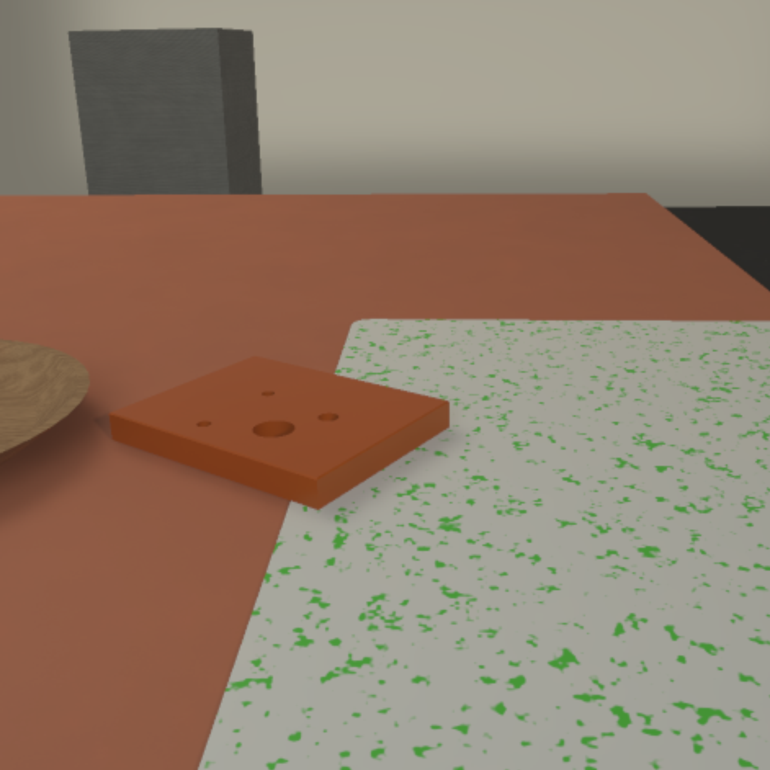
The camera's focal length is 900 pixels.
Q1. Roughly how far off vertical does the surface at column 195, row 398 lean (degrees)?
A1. 90

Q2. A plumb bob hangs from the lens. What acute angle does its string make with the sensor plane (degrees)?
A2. 20

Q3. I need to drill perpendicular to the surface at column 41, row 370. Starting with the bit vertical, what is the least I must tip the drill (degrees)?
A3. 37

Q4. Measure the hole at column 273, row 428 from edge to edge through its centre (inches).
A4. 0.5

